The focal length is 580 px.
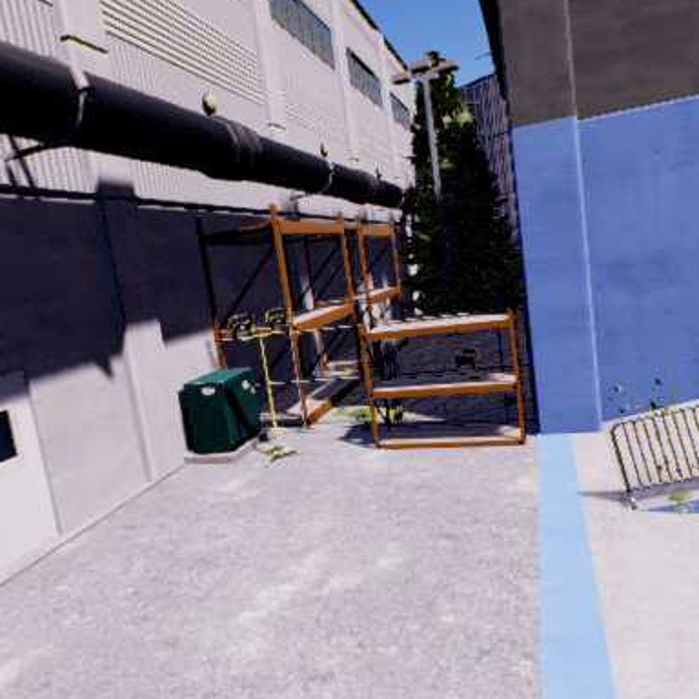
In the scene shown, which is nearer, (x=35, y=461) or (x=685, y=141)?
(x=35, y=461)

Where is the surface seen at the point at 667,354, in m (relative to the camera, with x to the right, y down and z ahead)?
(5.13, 0.08, 9.82)

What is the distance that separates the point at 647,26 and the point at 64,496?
11239mm

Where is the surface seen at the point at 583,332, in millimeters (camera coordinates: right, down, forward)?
(3734, -273, 9643)

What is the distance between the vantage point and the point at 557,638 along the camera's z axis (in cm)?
498

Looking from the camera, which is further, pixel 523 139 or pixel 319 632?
pixel 523 139

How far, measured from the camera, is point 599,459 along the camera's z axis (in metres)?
8.70

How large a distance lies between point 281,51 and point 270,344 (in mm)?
9549

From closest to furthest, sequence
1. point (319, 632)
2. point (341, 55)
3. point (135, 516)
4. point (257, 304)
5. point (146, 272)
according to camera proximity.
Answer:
point (319, 632) < point (135, 516) < point (146, 272) < point (257, 304) < point (341, 55)

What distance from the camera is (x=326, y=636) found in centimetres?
541

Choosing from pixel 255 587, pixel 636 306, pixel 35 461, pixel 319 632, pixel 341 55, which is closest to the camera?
pixel 319 632

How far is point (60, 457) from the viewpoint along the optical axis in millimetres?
8451

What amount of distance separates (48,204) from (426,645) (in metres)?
7.95

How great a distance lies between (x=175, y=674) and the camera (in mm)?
5109

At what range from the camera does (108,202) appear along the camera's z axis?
963 centimetres

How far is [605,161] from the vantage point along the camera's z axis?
9563mm

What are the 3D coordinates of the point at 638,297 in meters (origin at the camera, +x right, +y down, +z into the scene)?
(4.66, -0.84, 9.79)

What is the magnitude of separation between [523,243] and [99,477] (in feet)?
25.8

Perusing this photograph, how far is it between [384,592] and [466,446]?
14.6 feet

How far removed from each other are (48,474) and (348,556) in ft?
15.2

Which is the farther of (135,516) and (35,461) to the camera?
(135,516)

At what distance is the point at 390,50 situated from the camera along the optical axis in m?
33.7

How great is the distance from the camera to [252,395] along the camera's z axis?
1181 centimetres
